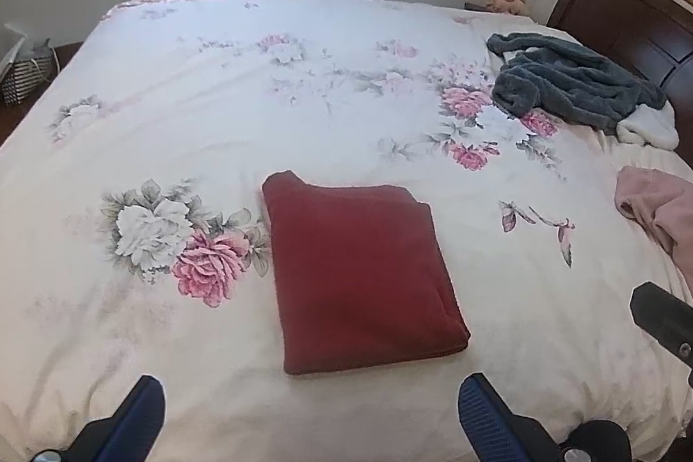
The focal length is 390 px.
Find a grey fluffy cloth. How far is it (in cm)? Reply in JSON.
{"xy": [565, 79], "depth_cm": 87.3}
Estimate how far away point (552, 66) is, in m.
0.905
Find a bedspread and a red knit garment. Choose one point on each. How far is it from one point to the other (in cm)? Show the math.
Bedspread: at (110, 247), depth ≈ 54.3 cm
Red knit garment: at (362, 279), depth ≈ 50.0 cm
Offset across the image ≈ 37.4 cm
Depth offset = 54.3 - 50.0 = 4.3 cm
Distance = sqrt(offset across the image^2 + depth offset^2) = sqrt(37.4^2 + 4.3^2) = 37.6 cm
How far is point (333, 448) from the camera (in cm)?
41.4
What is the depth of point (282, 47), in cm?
103.8
